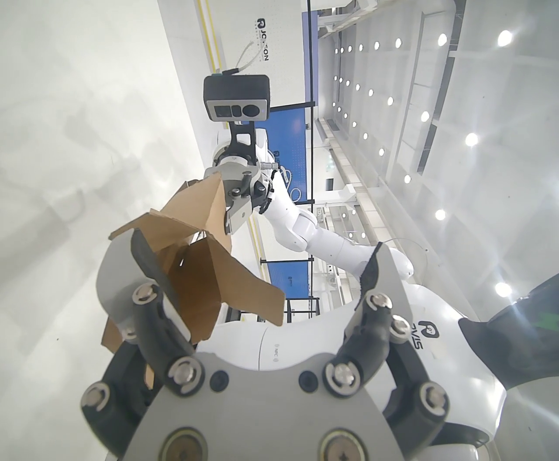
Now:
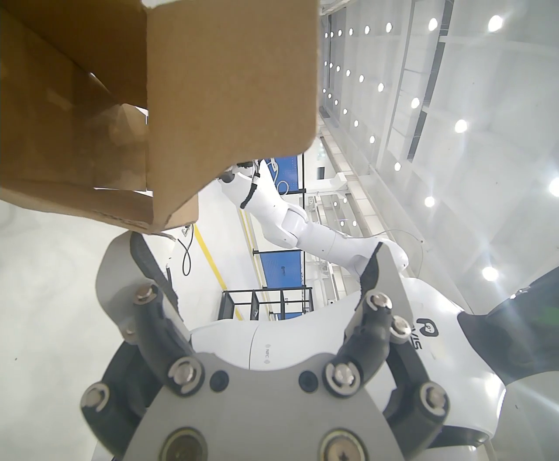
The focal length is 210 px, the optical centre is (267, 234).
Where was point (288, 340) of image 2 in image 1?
[295, 341]
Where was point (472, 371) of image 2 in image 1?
[472, 373]
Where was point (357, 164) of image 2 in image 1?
[366, 176]
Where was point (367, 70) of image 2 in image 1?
[376, 84]
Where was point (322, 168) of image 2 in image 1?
[331, 180]
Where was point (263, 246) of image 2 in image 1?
[272, 255]
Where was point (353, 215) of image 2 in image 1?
[362, 227]
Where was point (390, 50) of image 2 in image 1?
[400, 66]
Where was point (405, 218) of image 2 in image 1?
[415, 230]
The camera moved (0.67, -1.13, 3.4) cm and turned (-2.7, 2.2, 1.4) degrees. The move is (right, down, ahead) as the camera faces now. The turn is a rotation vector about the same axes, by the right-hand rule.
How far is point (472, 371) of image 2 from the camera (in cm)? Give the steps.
Same point in image 1: (472, 373)
Lens distortion: too large to triangulate
Depth ~ 29.3 cm
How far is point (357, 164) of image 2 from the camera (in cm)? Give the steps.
Same point in image 1: (366, 176)
Lens distortion: small
Without the rotation = (366, 176) rotated by (2.7, -2.2, -1.4) degrees = (356, 164)
Parallax in x = 356 - 357 = -1 px, too small to triangulate
Depth ~ 602.7 cm
